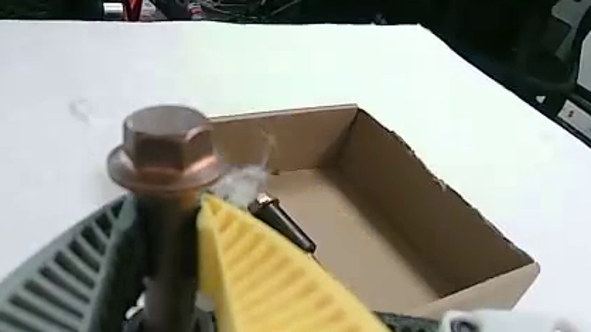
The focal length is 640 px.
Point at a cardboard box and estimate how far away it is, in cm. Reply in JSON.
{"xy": [396, 235], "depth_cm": 41.3}
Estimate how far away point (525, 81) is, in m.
1.695
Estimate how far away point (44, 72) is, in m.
0.465
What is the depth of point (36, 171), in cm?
37.2
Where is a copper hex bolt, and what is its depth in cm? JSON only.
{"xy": [164, 161], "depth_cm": 11.8}
